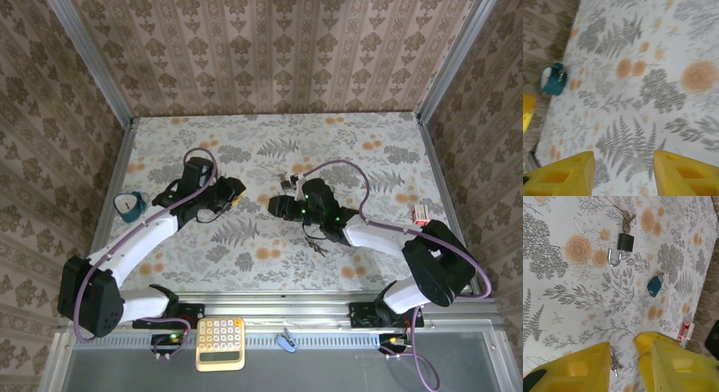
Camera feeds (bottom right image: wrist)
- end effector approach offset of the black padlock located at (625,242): 23.1 centimetres
